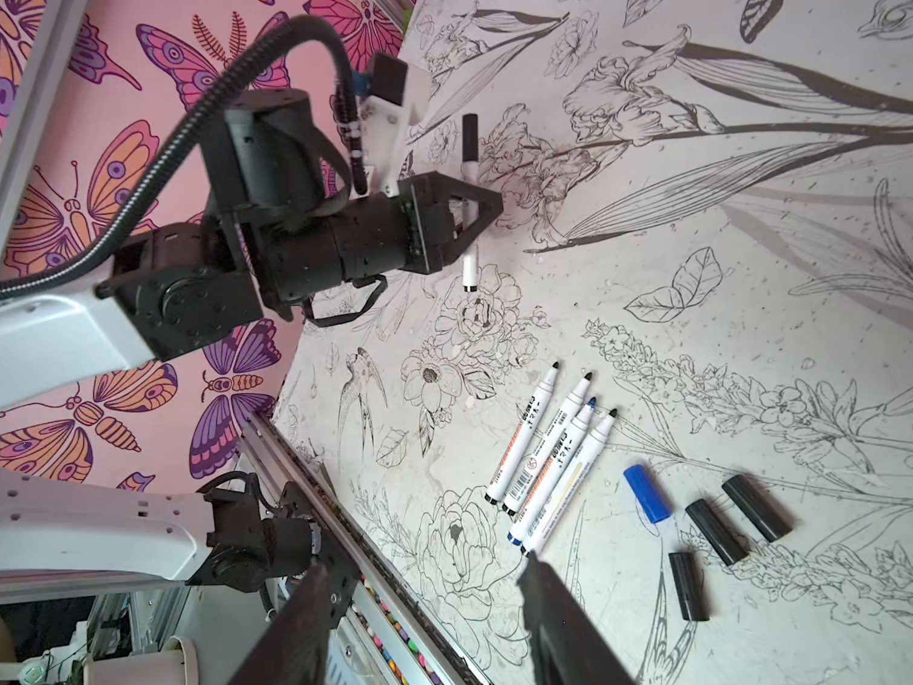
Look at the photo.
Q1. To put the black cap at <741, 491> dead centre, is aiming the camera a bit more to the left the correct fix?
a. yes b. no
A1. b. no

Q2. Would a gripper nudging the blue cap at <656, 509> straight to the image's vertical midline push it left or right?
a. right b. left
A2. b. left

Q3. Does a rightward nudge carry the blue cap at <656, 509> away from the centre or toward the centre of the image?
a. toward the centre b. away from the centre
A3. b. away from the centre

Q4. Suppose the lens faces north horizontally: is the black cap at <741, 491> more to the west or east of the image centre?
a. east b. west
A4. a. east

